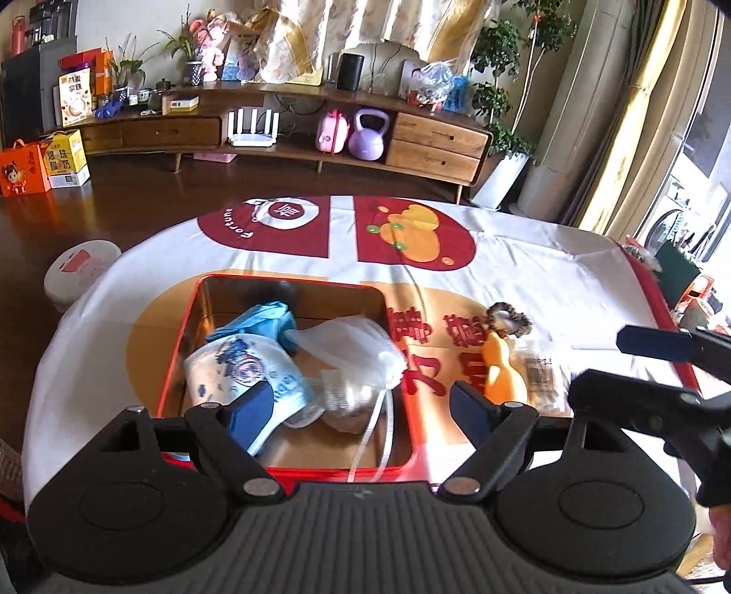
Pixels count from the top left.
Estimate the distance from the camera to the spot at pixel (258, 318). (Unit: centimeters)
Answer: 29.3 centimetres
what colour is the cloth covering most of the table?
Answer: The tablecloth is mostly white.
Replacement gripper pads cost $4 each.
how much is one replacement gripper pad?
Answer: One replacement gripper pad costs $4.
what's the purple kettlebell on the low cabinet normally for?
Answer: It's normally used for strength training exercises.
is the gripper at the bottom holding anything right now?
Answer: No, its jaws are open and nothing is held between them.
